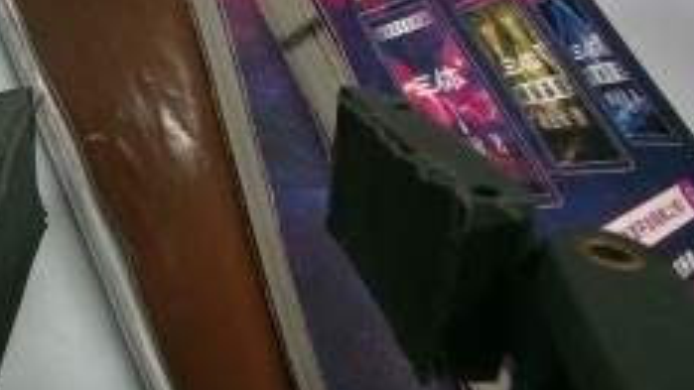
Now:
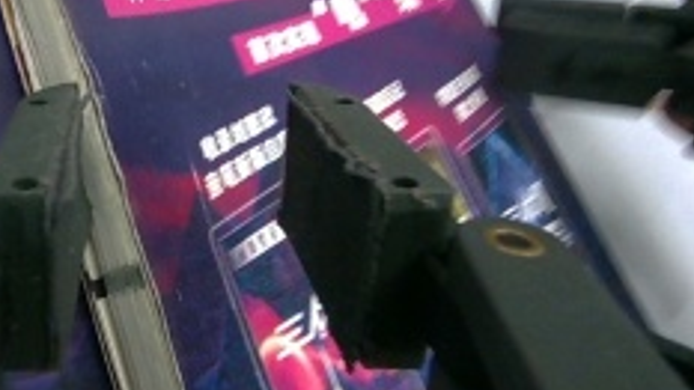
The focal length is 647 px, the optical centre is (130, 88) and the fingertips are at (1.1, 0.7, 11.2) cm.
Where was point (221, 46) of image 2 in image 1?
out of view
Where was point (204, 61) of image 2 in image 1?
out of view
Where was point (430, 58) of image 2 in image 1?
out of view
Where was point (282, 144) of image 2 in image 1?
out of view
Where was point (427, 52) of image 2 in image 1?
out of view
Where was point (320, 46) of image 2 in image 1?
out of view
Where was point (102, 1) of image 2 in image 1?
out of view
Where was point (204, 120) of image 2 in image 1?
out of view
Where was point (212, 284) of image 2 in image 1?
[365, 44]
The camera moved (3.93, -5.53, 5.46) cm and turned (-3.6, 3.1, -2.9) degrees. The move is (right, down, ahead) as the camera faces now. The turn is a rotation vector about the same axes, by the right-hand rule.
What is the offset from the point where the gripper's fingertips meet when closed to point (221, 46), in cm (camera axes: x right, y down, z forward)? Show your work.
Match in image 1: out of view, so can't triangulate
Estimated depth ~ 14.7 cm
Right of the camera = (x - centre x) * depth / focal length = (221 - 130) * 14.7 / 647 = 2.1 cm
Down from the camera = (y - centre y) * depth / focal length = (46 - 88) * 14.7 / 647 = -1.0 cm
From the fingertips = (right, down, depth) - fingertips = (2.1, -1.0, 14.7) - (1.1, 0.7, 11.2) = (1.0, -1.7, 3.5) cm
Between the fingers? no
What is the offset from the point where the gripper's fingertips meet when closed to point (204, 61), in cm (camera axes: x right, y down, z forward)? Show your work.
Match in image 1: out of view, so can't triangulate
Estimated depth ~ 14.2 cm
Right of the camera = (x - centre x) * depth / focal length = (204 - 130) * 14.2 / 647 = 1.6 cm
Down from the camera = (y - centre y) * depth / focal length = (61 - 88) * 14.2 / 647 = -0.6 cm
From the fingertips = (right, down, depth) - fingertips = (1.6, -0.6, 14.2) - (1.1, 0.7, 11.2) = (0.5, -1.3, 3.0) cm
Between the fingers? no
